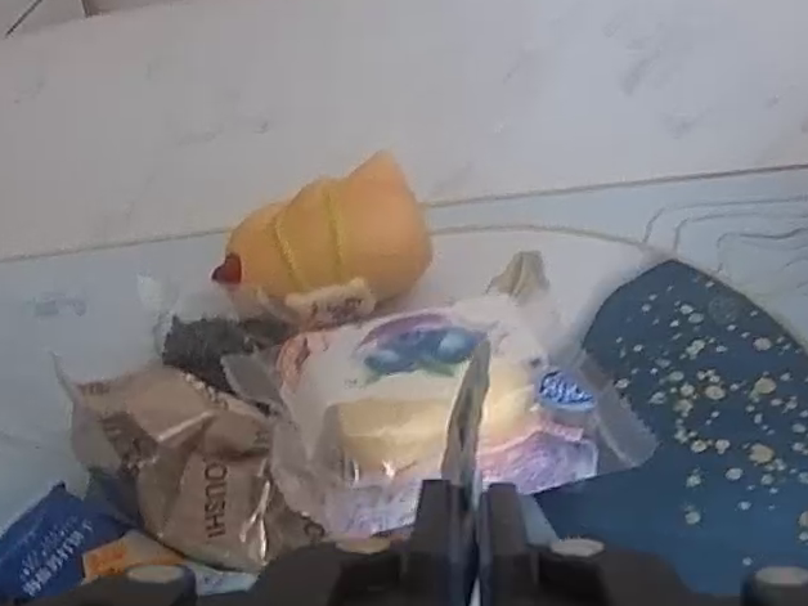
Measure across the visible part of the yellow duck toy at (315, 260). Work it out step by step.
Real size ≈ 6.4 cm
Opposite edges: (254, 292), (420, 207)
Size in pixels = √((420 − 254)² + (292 − 207)²) = 186 px
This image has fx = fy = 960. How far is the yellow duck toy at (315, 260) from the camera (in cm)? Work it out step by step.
Distance from the camera = focal length × real size / size in pixels = 960 × 6.4 / 186 = 33.0 cm
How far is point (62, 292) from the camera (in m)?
0.381
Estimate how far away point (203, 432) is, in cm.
24.2
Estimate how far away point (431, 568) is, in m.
0.103
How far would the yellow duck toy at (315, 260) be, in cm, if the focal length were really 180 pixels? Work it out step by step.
Distance from the camera = focal length × real size / size in pixels = 180 × 6.4 / 186 = 6.2 cm
